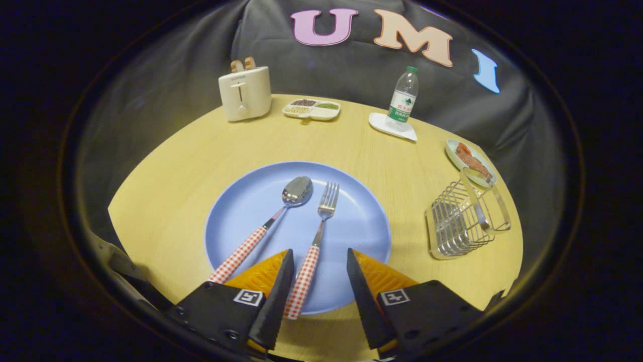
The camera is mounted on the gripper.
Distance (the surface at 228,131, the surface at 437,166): 0.527 m
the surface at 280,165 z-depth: 0.235 m
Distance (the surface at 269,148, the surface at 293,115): 0.157 m
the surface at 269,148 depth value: 0.310 m
